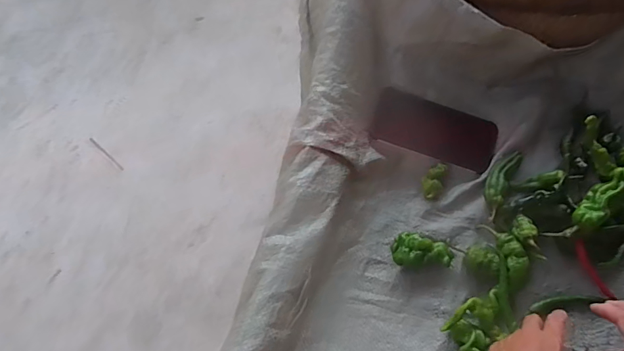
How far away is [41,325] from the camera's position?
41.36 inches

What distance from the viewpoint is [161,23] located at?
63.77 inches

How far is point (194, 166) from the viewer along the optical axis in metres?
1.248

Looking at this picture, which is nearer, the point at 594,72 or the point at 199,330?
the point at 594,72

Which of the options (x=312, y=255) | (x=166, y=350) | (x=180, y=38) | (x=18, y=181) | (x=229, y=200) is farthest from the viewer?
(x=180, y=38)

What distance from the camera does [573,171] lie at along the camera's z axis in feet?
1.718

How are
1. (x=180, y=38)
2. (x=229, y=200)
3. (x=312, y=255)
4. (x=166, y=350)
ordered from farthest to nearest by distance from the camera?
(x=180, y=38)
(x=229, y=200)
(x=166, y=350)
(x=312, y=255)

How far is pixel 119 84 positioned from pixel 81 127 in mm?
178

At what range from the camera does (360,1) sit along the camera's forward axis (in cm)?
57.9

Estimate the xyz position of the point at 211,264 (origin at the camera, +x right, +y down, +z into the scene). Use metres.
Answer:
(-0.227, 0.213, 1.067)

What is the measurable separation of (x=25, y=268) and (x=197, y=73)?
0.687 metres

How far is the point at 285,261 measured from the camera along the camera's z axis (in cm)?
48.8

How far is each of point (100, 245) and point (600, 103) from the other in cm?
111.0

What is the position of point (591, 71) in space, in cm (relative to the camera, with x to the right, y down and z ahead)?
(38.5, -14.3, 55.0)

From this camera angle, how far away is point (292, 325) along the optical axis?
47.4 centimetres

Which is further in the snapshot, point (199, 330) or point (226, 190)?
point (226, 190)

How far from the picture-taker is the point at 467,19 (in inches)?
21.56

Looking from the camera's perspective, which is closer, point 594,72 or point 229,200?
point 594,72

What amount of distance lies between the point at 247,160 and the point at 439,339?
33.05 inches

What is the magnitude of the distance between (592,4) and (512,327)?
424 mm

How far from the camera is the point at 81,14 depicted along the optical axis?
170.5 cm

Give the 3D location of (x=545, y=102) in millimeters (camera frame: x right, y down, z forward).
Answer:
(329, -102, 570)

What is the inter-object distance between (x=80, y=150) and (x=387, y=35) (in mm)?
1040
